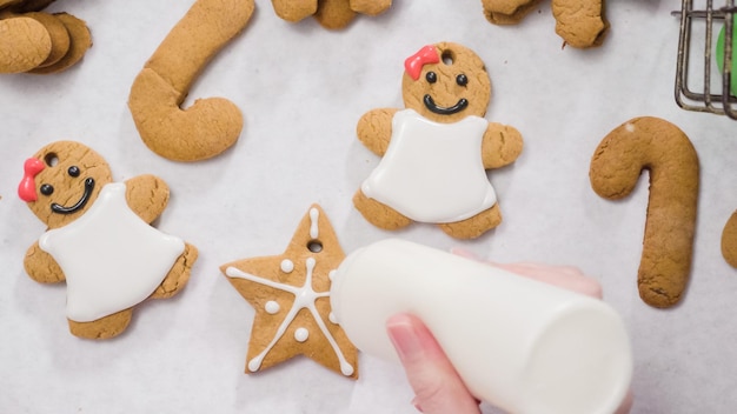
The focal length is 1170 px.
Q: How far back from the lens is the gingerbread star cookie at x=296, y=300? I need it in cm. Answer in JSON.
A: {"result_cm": 54.8}
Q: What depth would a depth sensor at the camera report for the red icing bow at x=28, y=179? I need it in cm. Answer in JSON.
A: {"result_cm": 54.6}
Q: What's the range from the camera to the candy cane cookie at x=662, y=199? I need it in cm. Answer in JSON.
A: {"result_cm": 53.1}
